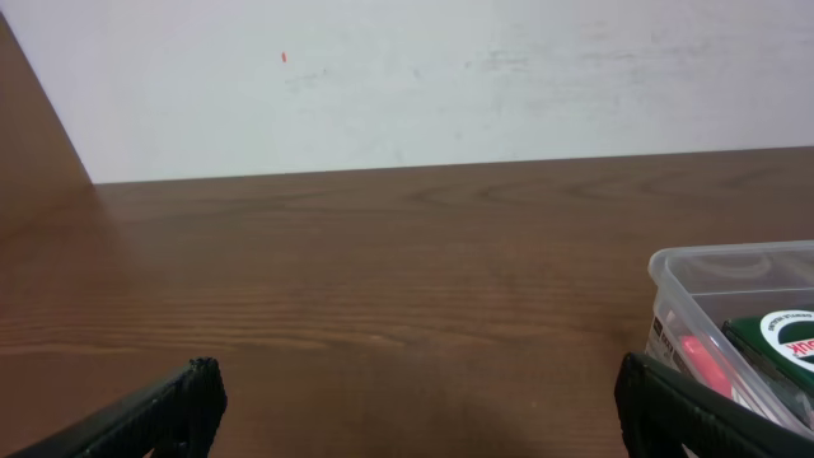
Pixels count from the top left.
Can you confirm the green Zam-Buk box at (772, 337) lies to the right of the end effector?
yes
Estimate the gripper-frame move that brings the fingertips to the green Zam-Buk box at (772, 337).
right: 7.9in, down: 3.2in, forward: 4.2in
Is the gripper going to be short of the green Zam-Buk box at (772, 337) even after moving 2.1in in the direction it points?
yes
